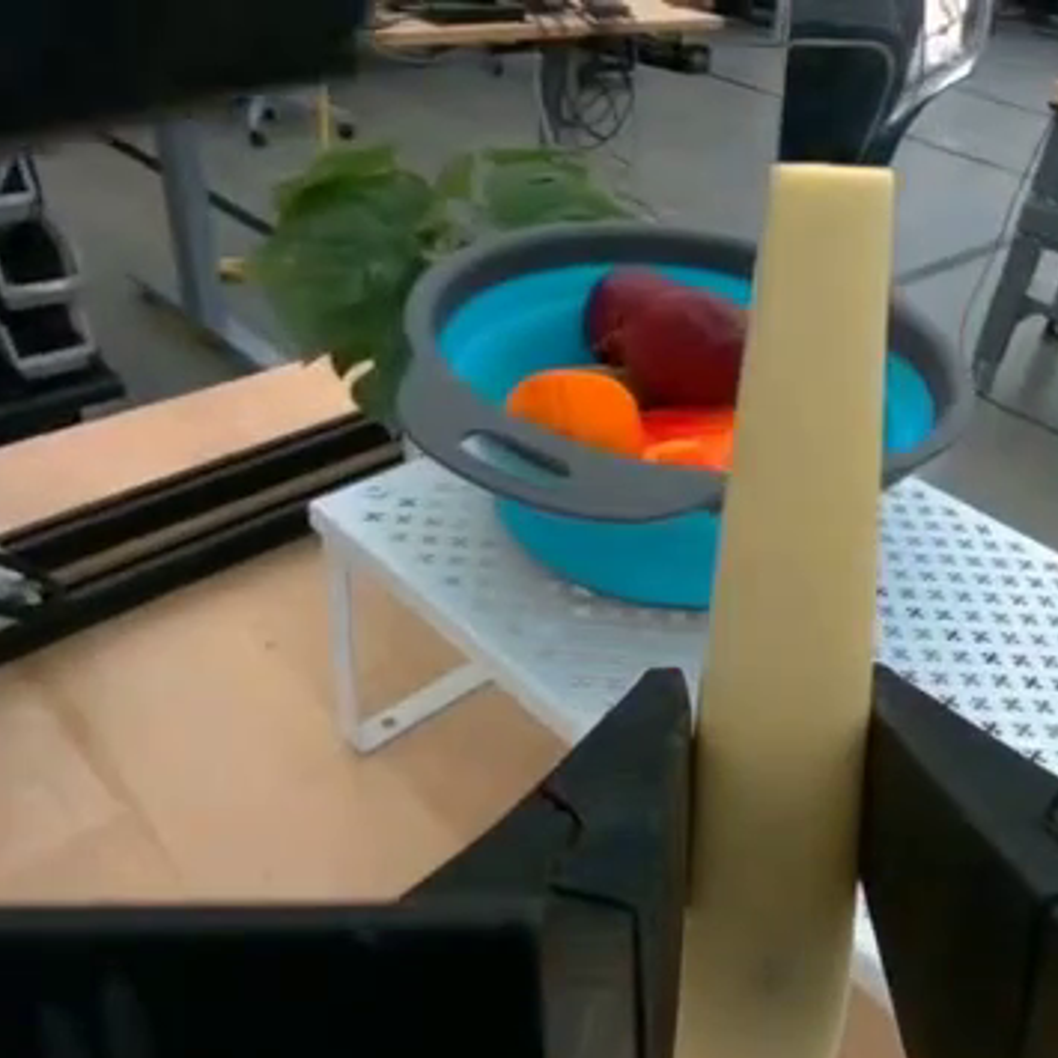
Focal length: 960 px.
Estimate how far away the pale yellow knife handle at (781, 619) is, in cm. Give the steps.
Actual size ≈ 1.5 cm
Endpoints: (714, 615), (871, 626)
Size in pixels = √((871 - 714)² + (626 - 615)²) = 157 px
Distance from the camera = focal length × actual size / size in pixels = 960 × 1.5 / 157 = 9.2 cm
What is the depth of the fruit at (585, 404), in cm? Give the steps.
Actual size ≈ 3.8 cm
Endpoints: (525, 382), (643, 426)
Size in pixels = √((643 - 525)² + (426 - 382)²) = 126 px
Distance from the camera = focal length × actual size / size in pixels = 960 × 3.8 / 126 = 29.0 cm
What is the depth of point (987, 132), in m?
5.038
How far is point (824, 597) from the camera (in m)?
0.092
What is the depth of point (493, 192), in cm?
45.5
